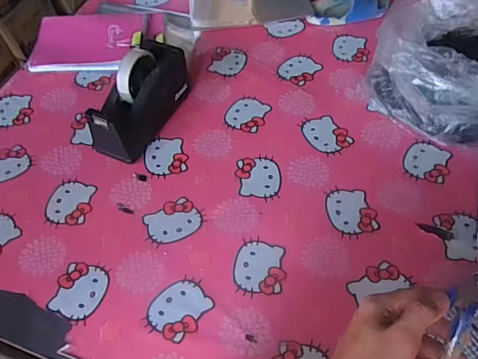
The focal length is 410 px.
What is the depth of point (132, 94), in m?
0.652
